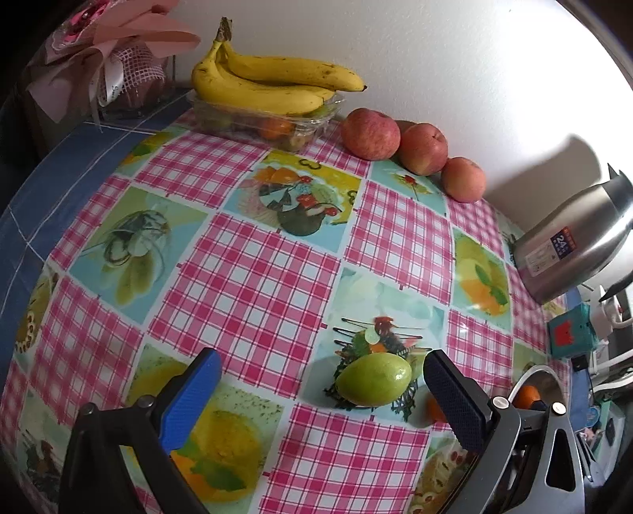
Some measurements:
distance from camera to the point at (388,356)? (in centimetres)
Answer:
15.9 centimetres
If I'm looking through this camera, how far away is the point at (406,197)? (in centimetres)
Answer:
28.1 centimetres
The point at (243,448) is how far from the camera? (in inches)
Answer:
5.3 inches
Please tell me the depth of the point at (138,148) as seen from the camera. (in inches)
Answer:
8.5 inches
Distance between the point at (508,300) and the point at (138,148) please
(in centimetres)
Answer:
53.7 centimetres
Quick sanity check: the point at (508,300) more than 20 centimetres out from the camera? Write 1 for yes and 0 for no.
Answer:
1
